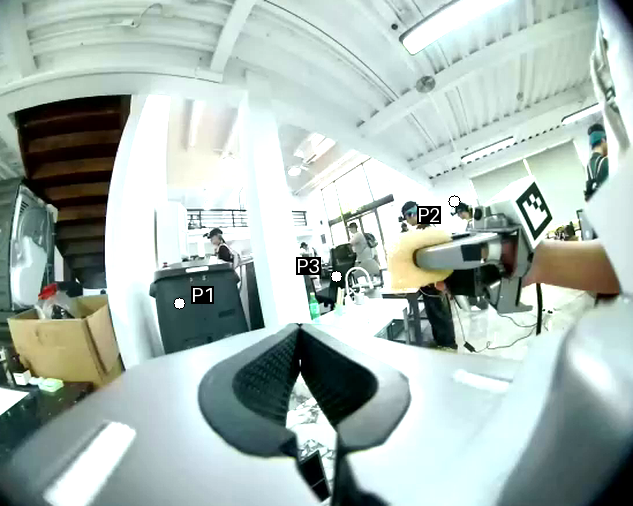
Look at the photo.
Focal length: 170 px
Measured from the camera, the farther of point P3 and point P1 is point P3.
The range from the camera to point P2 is 4.27 meters.
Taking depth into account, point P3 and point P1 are 1.66 meters apart.
